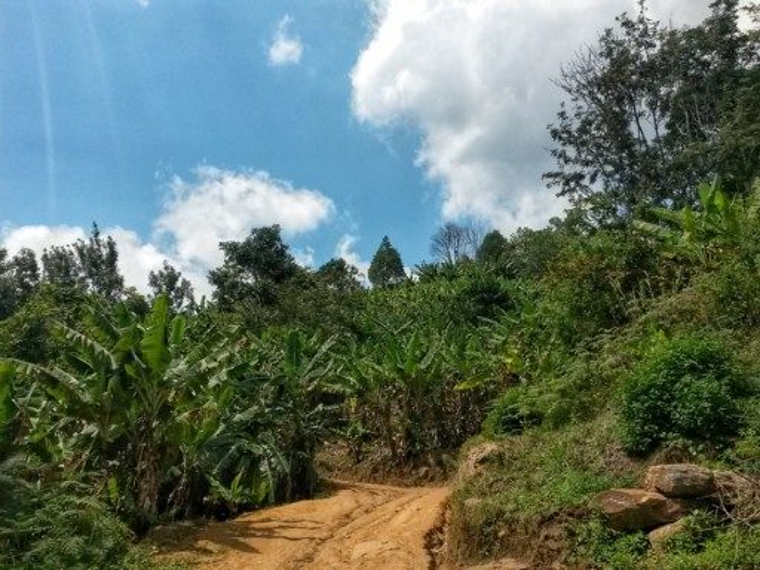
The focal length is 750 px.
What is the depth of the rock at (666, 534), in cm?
628.5
